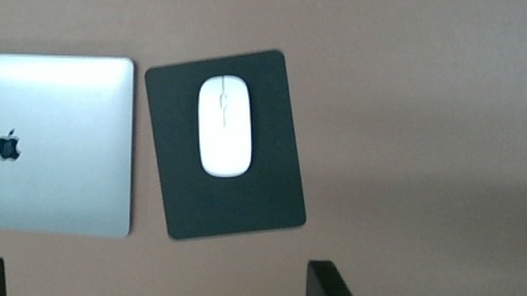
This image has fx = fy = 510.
If both sat the same distance from one lamp, which of the white mouse or the silver laptop would cast the smaller shadow? Answer in JSON.
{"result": "the white mouse"}
Swiping on a touchscreen showing this image from the white mouse straight over to the silver laptop, would the swipe go left or right? Answer in JSON.
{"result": "left"}
In a 1x2 grid whose cells are indexed by increasing x, which cell contains the silver laptop, column 1 or column 0? Answer in JSON.
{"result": "column 0"}
If a lidar swept both from the same distance, which of the silver laptop or the white mouse would it hit with more beams? Answer in JSON.
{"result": "the silver laptop"}
